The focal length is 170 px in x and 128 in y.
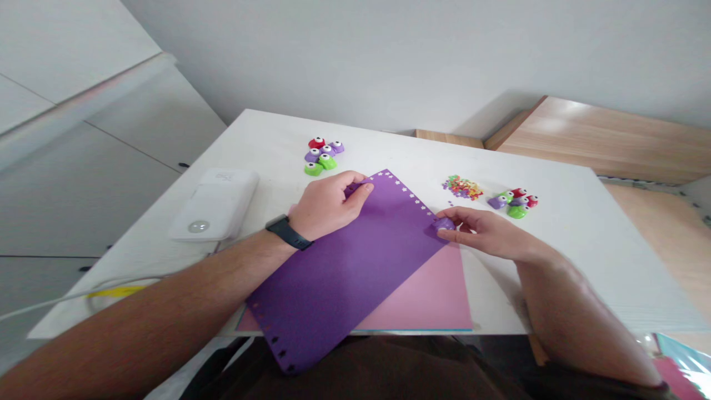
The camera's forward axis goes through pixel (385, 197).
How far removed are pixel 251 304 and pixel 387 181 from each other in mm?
276

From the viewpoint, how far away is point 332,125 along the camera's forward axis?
425 millimetres

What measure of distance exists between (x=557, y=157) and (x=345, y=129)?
3.779ft

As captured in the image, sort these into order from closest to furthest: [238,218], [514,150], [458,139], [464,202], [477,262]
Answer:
[238,218] → [477,262] → [464,202] → [514,150] → [458,139]

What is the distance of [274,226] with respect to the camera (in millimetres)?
189

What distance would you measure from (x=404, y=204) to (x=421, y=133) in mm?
809

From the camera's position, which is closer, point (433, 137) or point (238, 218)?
point (238, 218)

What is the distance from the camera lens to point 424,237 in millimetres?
301

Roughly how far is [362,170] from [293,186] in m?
0.140

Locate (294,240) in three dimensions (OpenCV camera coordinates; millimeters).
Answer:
(-101, 64, 193)

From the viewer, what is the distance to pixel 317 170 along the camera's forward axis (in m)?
0.320

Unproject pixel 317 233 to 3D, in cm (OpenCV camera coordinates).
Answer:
(-8.1, 5.8, 20.6)

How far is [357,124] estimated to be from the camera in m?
0.904

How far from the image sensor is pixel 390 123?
909 millimetres

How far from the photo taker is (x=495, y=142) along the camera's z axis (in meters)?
0.888

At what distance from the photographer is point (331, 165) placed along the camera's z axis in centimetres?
33.9

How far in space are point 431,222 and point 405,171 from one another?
16.5 centimetres

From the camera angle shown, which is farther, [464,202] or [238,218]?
[464,202]

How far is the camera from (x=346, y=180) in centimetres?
22.9

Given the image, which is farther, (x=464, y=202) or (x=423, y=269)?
(x=464, y=202)

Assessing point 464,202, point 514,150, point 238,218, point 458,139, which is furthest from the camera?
point 458,139

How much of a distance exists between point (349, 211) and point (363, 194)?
0.138ft

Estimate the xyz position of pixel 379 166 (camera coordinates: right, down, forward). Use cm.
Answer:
(-1.2, -8.9, 38.3)
